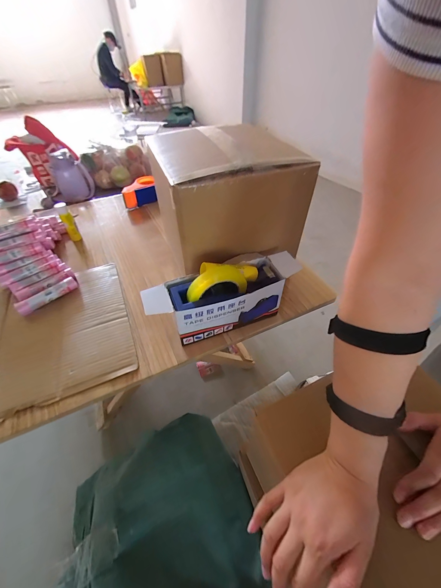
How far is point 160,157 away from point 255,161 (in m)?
0.178

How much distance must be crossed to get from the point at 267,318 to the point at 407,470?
0.298 m

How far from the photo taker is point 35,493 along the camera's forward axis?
2.582ft

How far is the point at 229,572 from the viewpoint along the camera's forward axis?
0.489m

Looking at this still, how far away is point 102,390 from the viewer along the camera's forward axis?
1.342 feet

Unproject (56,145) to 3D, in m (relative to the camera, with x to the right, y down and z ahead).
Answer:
(-0.716, -0.650, 1.066)

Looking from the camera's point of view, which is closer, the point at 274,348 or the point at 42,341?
the point at 42,341

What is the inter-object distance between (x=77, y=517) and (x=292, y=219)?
84.6 cm

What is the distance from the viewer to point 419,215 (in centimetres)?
17.1

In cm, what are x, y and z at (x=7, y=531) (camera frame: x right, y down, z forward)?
(-62.1, 69.3, 70.9)

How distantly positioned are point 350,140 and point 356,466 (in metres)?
2.087

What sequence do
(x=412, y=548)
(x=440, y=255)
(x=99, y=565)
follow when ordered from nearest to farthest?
(x=440, y=255) < (x=412, y=548) < (x=99, y=565)

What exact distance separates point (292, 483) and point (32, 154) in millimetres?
1424

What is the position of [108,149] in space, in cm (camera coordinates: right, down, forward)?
(-47.8, -61.6, 104.0)

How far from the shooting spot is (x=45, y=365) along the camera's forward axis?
438mm

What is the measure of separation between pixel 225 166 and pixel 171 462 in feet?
2.018

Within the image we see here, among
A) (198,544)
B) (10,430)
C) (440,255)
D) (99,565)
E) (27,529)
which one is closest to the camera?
(440,255)

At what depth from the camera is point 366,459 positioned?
0.858ft

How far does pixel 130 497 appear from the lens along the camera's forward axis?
20.34 inches

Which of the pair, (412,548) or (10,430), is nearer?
(412,548)

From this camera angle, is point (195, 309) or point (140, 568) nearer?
point (195, 309)

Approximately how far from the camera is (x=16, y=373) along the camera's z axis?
42.8 cm

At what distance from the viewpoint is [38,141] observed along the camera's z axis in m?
1.094
